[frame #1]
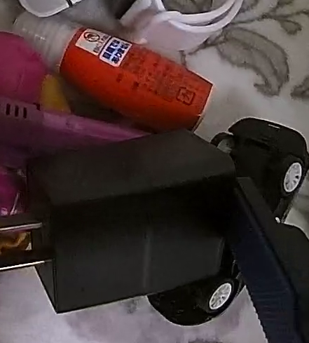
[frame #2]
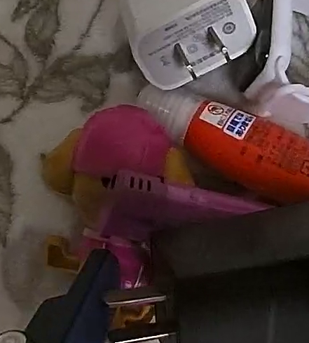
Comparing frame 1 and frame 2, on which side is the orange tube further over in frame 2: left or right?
right
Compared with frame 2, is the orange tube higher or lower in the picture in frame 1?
higher
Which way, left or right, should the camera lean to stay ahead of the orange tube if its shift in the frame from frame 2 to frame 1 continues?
left
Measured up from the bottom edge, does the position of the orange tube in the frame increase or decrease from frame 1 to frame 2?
decrease
